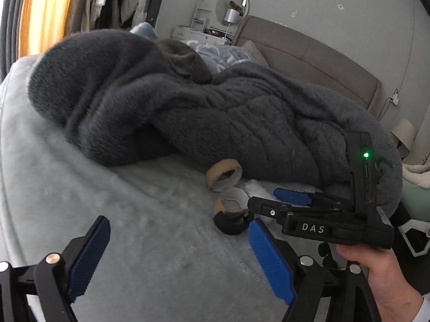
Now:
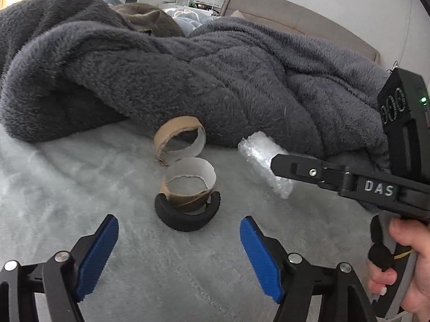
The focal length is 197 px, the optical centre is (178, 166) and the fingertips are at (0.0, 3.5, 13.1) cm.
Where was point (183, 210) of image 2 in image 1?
[231, 221]
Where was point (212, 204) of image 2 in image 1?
[248, 217]
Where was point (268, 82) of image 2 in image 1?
[282, 130]
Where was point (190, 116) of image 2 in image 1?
[233, 159]
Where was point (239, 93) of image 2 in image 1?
[262, 140]
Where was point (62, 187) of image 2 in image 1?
[148, 204]
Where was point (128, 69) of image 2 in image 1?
[198, 124]
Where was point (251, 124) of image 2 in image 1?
[269, 164]
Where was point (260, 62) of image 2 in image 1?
[277, 112]
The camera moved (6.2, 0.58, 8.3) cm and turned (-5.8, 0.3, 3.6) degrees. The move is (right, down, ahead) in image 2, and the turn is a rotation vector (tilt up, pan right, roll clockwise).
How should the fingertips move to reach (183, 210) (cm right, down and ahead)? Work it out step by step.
Match in image 1: (231, 221)
Lens distortion: too large to triangulate
Depth ≈ 14.6 cm
Right of the camera = (x − centre x) × depth ÷ focal length = (183 − 178) × 14.6 ÷ 197 = 0.4 cm
Down from the camera = (y − centre y) × depth ÷ focal length = (210 − 166) × 14.6 ÷ 197 = 3.3 cm
From the fingertips = (right, down, depth) − fingertips = (0.4, 3.3, 14.6) − (0.0, 3.5, 13.1) = (0.4, -0.2, 1.5) cm
Would closing now pinch that exact spot? no
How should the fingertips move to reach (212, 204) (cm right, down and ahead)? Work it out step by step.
Match in image 1: (248, 217)
Lens distortion: too large to triangulate
Depth ≈ 14.2 cm
Right of the camera = (x − centre x) × depth ÷ focal length = (212 − 178) × 14.2 ÷ 197 = 2.5 cm
Down from the camera = (y − centre y) × depth ÷ focal length = (204 − 166) × 14.2 ÷ 197 = 2.7 cm
From the fingertips = (right, down, depth) − fingertips = (2.5, 2.7, 14.2) − (0.0, 3.5, 13.1) = (2.5, -0.8, 1.1) cm
Would closing now pinch that exact spot? maybe
